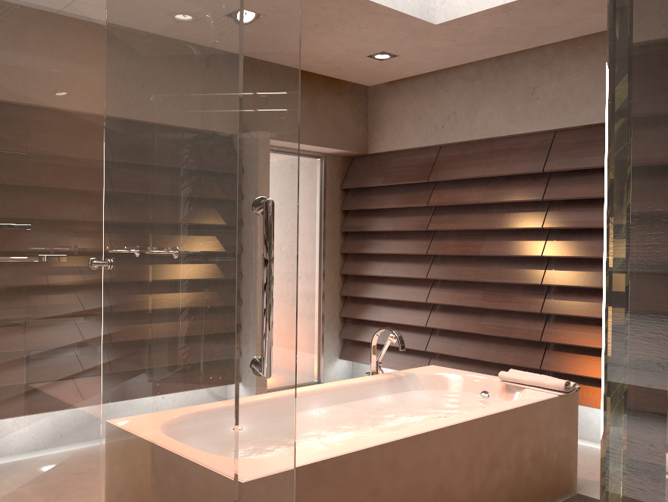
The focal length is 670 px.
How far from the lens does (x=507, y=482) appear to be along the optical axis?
114 inches

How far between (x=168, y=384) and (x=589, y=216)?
3.52 m

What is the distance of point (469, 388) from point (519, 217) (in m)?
1.56

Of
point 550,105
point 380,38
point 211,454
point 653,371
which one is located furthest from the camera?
point 550,105

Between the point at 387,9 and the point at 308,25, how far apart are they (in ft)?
1.72

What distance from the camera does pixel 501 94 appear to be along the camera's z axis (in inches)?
191

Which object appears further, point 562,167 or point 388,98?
point 388,98

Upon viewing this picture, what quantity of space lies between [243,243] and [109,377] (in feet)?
1.36

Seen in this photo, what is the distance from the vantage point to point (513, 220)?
15.5ft

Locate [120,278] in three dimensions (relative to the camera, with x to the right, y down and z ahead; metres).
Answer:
(-0.47, 0.06, 1.46)

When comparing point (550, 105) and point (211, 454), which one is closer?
point (211, 454)

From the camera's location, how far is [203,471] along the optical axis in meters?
1.51

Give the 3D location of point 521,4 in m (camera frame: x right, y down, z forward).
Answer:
(1.01, -1.32, 3.64)

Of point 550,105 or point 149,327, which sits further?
point 550,105

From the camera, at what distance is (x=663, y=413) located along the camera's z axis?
179 millimetres

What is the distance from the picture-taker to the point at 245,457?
1.54m

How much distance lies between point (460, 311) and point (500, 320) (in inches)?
14.4

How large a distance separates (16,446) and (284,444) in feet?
1.90

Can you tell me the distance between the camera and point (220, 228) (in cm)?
152

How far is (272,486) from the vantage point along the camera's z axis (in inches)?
61.6

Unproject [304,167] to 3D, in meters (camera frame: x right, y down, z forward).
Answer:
(-0.26, -0.71, 5.72)

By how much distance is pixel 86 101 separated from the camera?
1431 millimetres

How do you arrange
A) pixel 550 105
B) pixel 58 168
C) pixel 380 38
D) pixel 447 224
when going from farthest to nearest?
pixel 447 224 > pixel 550 105 > pixel 380 38 > pixel 58 168
